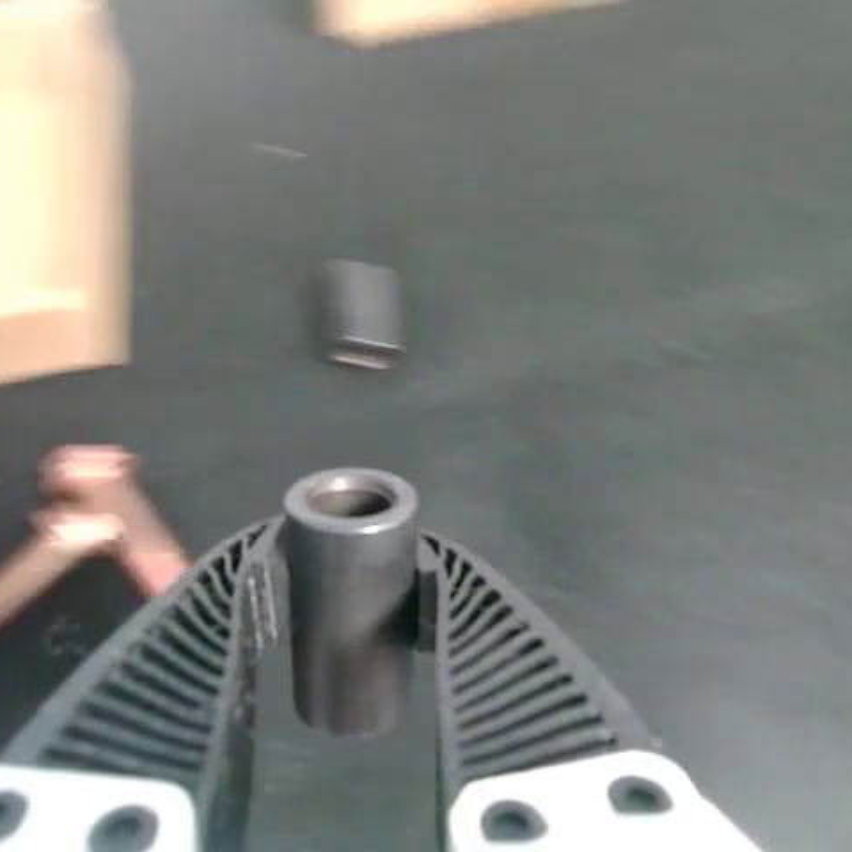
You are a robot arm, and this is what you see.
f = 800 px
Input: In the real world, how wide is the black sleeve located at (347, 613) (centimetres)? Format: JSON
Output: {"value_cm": 1.8}
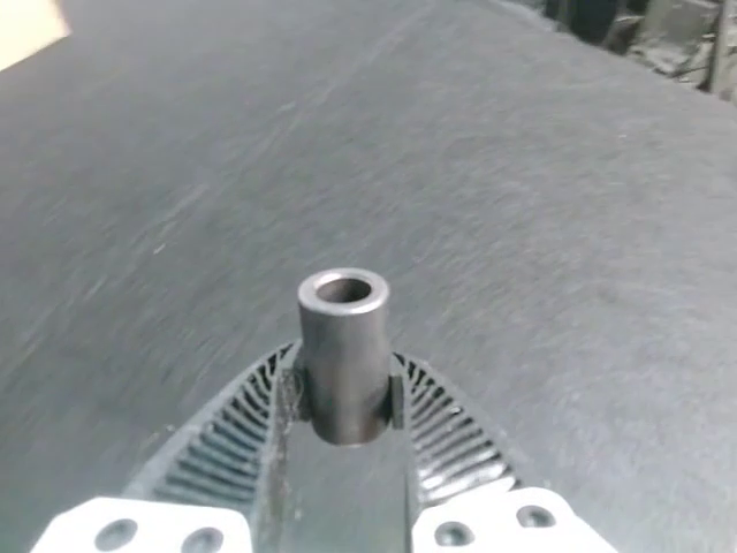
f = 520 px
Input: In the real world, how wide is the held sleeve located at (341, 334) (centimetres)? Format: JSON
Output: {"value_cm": 2.0}
